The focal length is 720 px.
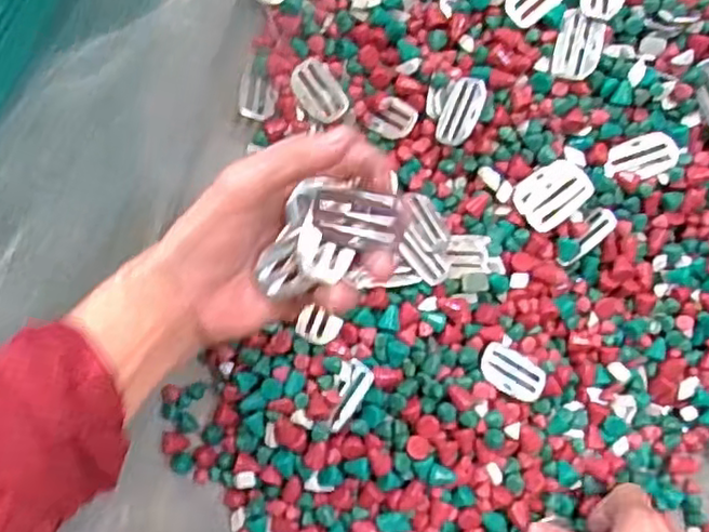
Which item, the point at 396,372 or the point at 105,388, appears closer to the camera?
the point at 105,388

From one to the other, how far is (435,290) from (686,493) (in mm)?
226

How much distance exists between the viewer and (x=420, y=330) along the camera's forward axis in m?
0.472

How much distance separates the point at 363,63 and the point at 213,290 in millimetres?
233

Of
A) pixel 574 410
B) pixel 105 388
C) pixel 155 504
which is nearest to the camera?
pixel 105 388

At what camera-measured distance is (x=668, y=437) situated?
1.641ft

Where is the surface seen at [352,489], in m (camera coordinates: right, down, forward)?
(-0.001, 0.140, 0.453)

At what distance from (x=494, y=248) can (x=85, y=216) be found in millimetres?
261

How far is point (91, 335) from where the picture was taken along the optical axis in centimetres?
31.1

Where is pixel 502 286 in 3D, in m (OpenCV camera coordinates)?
(0.100, 0.014, 0.487)

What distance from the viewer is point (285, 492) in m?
0.452

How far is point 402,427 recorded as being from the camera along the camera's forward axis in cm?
46.0

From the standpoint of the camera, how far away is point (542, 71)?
474mm

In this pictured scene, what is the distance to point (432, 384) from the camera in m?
0.461

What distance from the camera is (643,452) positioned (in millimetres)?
487

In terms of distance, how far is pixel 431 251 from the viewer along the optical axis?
48.4 cm

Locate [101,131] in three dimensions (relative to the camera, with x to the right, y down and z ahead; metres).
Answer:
(-0.132, -0.070, 0.376)

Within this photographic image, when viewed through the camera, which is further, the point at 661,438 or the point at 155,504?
the point at 661,438

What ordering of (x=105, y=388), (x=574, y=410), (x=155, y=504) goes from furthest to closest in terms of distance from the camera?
(x=574, y=410), (x=155, y=504), (x=105, y=388)

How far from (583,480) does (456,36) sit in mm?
307

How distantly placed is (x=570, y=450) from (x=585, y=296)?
104mm

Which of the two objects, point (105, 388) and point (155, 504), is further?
point (155, 504)
